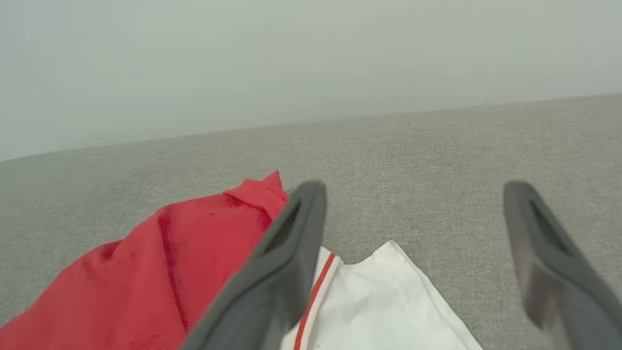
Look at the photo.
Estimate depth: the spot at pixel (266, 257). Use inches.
About 3.5 inches

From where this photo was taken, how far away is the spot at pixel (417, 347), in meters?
About 0.252 meters

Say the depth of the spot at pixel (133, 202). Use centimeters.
About 48.2 centimeters

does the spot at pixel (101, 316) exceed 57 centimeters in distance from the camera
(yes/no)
No

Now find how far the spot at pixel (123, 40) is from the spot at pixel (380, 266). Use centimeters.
About 64.8 centimeters

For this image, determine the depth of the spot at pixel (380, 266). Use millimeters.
About 303 millimeters

